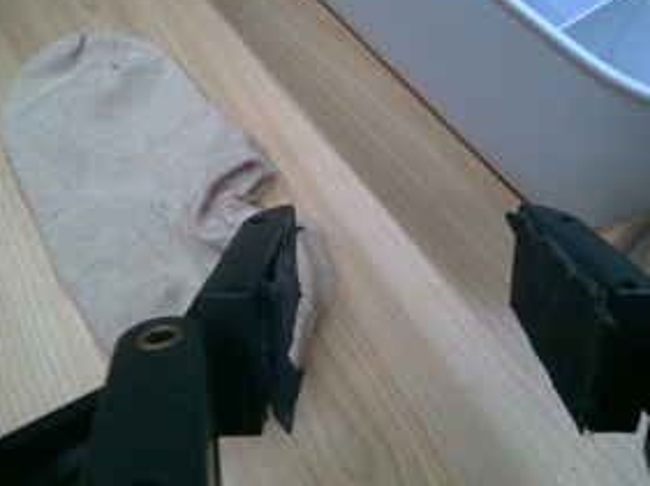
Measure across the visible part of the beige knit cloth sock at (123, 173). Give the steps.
Real size ≈ 8.2 cm
Endpoints: (40, 228), (220, 111)
Apparent size = √((220 - 40)² + (228 - 111)²) = 215 px
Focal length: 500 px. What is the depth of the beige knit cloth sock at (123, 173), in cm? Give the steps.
Depth = focal length · real size / apparent size = 500 · 8.2 / 215 = 19.1 cm
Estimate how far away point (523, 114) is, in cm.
16.0
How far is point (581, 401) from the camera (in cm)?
7.4
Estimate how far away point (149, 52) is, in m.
0.230
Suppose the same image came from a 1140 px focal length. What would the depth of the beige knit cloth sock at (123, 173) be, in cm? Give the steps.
Depth = focal length · real size / apparent size = 1140 · 8.2 / 215 = 43.5 cm
